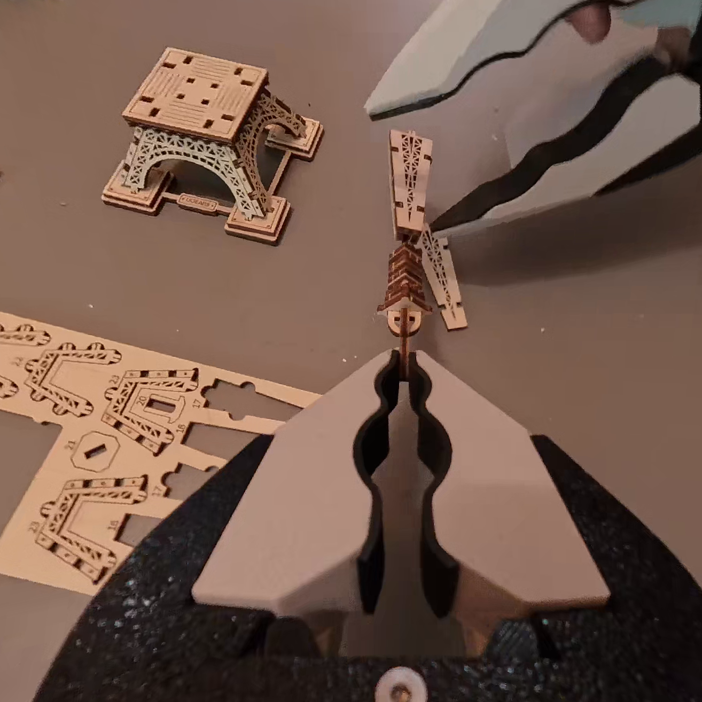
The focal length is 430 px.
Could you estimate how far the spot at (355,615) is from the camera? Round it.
About 0.15m.
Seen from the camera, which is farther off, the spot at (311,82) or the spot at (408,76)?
Looks like the spot at (311,82).
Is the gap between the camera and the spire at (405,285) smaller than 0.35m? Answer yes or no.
yes
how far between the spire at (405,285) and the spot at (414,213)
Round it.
~0.03m
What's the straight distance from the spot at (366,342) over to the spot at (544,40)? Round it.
It's about 0.26m.
